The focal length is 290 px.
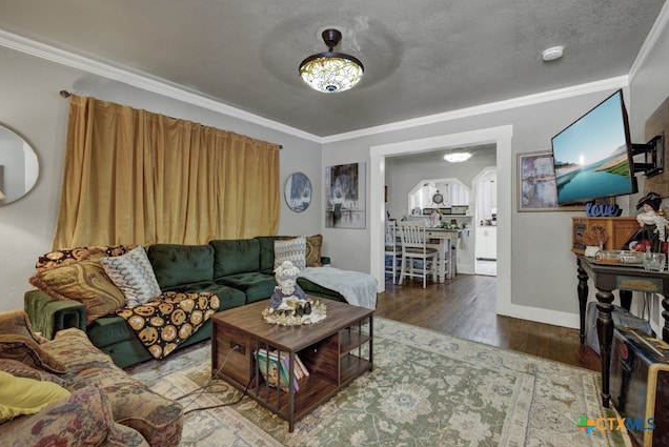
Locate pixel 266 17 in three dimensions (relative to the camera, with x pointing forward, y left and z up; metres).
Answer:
(1.99, 0.46, 1.41)

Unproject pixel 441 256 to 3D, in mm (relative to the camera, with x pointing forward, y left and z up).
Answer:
(5070, -1865, -571)

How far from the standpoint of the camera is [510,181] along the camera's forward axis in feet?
10.9

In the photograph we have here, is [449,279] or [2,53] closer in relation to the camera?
[2,53]

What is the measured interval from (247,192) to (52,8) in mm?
2278

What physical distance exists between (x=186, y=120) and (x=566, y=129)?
3799mm

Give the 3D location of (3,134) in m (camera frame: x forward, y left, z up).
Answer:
(2.19, 2.50, 0.67)

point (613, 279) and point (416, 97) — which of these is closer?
point (613, 279)

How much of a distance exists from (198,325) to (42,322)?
948 millimetres

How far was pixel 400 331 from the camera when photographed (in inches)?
112

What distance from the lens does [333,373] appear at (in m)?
1.85

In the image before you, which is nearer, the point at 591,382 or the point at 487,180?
the point at 591,382

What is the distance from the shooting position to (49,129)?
94.8 inches

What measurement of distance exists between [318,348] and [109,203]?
232cm

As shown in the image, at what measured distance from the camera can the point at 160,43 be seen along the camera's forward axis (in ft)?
7.54

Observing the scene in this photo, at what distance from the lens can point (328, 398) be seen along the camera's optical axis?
1738 millimetres

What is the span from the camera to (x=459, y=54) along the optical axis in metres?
2.42

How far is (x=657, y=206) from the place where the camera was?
1.87 meters

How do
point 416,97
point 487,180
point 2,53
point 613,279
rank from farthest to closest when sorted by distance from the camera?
point 487,180, point 416,97, point 2,53, point 613,279

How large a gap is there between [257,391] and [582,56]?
11.7ft

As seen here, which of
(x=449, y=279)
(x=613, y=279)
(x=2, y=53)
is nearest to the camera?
(x=613, y=279)

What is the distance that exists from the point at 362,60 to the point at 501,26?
3.43 ft

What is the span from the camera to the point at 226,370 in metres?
1.94
